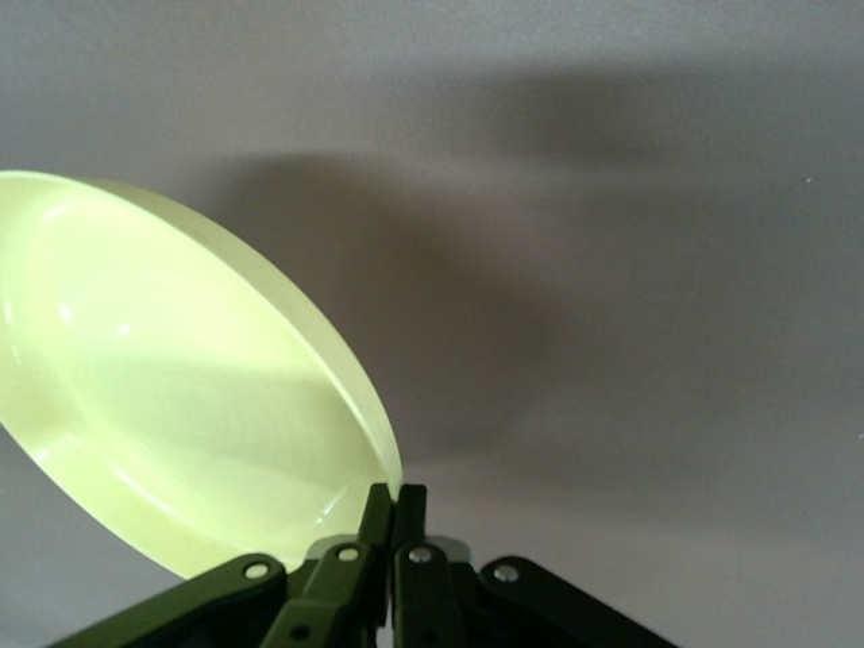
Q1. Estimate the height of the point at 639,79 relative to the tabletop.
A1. about 0.0 in

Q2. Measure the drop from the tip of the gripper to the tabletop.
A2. about 4.8 in

